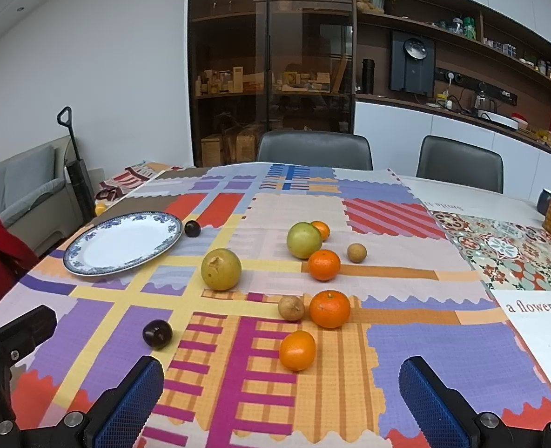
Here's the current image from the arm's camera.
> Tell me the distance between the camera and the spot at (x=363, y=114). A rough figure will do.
124 cm.
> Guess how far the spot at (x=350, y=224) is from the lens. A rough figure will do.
50 cm.
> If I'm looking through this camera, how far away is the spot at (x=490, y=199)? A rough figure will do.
72 cm.
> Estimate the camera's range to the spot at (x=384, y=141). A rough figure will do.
128 cm.
